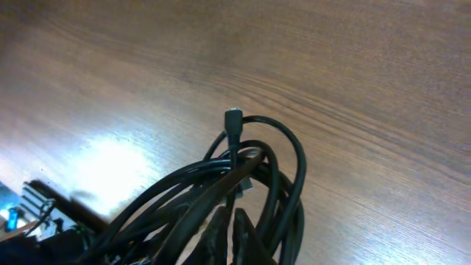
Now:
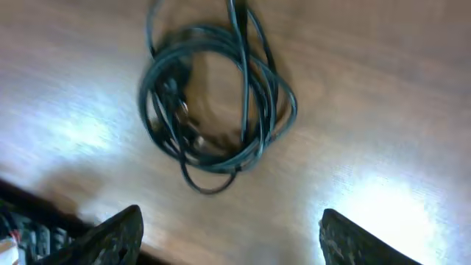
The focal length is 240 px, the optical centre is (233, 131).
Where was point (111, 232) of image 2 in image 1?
on the gripper
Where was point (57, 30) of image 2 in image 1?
[167, 94]
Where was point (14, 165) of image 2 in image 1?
[98, 194]
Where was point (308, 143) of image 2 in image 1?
[370, 209]
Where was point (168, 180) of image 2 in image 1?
hidden
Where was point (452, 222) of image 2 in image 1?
out of view
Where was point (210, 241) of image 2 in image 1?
out of view
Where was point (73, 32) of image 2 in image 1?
[180, 97]
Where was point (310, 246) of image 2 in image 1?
out of view
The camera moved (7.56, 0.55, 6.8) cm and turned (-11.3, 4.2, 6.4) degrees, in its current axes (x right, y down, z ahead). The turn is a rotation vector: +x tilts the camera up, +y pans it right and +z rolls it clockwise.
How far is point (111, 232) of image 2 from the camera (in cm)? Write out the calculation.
Same point in image 1: it moves with the camera, so can't triangulate
Depth ≈ 7.1 cm
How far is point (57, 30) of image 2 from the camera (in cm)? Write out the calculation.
Same point in image 1: (167, 94)
Lens distortion: small
Corrected for the turn = (167, 94) rotated by (11.3, -4.2, -6.4) degrees = (137, 51)
Parallax in x = 137 − 57 = 80 px
Pixels from centre = 137 − 233 = -96 px
Depth = (focal length × move right − pixels from centre × move ahead) ÷ parallax = (240 × 7.56 − (-96) × 6.8) ÷ 80 = (1814.4 − (-652.8)) ÷ 80 = 2467.2 ÷ 80 = 30.8 cm
